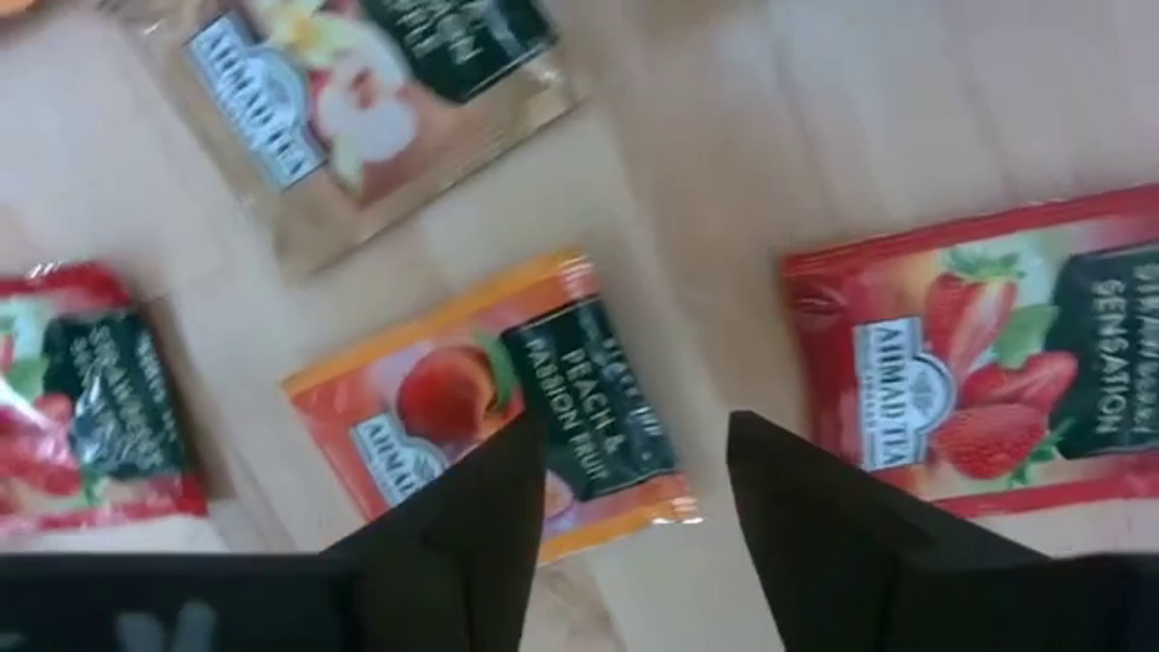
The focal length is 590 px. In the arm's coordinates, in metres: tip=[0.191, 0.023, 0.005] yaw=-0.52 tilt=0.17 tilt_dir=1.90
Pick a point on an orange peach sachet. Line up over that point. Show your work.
Orange peach sachet: pixel (584, 402)
Where the gripper would land: (642, 398)
Error right in the picture: about -0.013 m
Error up in the picture: about -0.002 m
Picture right, in the arm's axes = (cos(yaw), sin(yaw)) = (cos(-0.52), sin(-0.52)) = (0.868, -0.497)
Picture up, in the arm's axes = (-sin(yaw), cos(yaw)) = (0.497, 0.868)
Move = error right * picture right + error up * picture up = -0.013 * (0.868, -0.497) + (-0.002) * (0.497, 0.868) = (-0.012, 0.005) m
Goal = tip + move = (0.191, 0.023) + (-0.012, 0.005) = (0.179, 0.028) m
Distance to move = sqrt((-0.012)^2 + 0.005^2) = 0.013 m
Lined up before moving (within 0.02 m)? 0.013 < 0.02, so yes
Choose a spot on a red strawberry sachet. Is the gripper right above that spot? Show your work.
Red strawberry sachet: pixel (980, 392)
Where the gripper would land: (642, 398)
Error right in the picture: about 0.066 m
Error up in the picture: about 0.006 m
Picture right, in the arm's axes = (cos(yaw), sin(yaw)) = (cos(-0.52), sin(-0.52)) = (0.868, -0.497)
Picture up, in the arm's axes = (-sin(yaw), cos(yaw)) = (0.497, 0.868)
Move = error right * picture right + error up * picture up = 0.066 * (0.868, -0.497) + 0.006 * (0.497, 0.868) = (0.060, -0.028) m
Goal = tip + move = (0.191, 0.023) + (0.060, -0.028) = (0.251, -0.005) m
Distance to move = sqrt(0.060^2 + (-0.028)^2) = 0.066 m
Lined up (within 0.02 m)? 0.066 >= 0.02, so no
